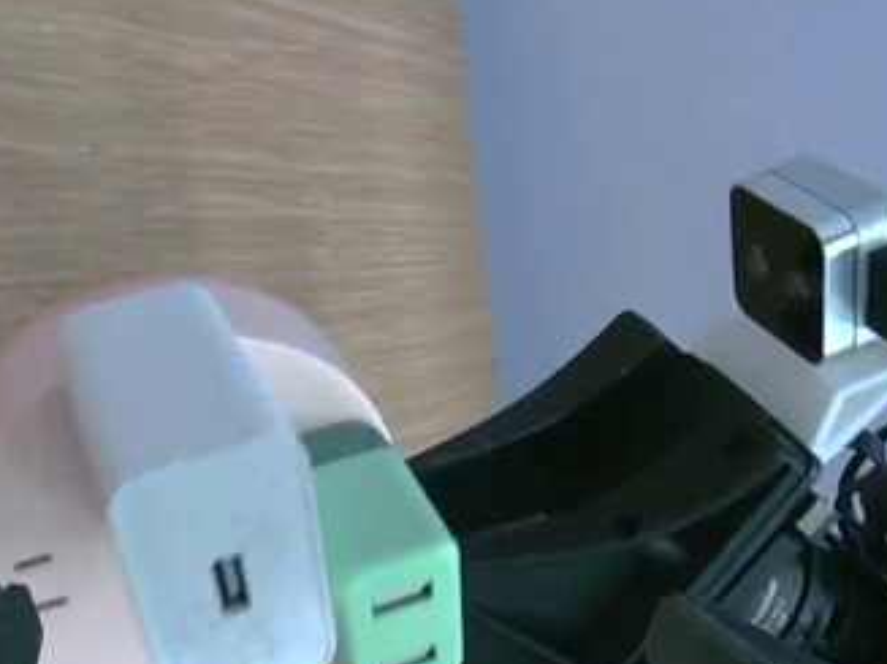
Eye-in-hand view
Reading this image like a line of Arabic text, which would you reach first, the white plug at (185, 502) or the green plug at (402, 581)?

The green plug

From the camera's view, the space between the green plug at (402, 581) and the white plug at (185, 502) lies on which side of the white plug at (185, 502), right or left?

Right

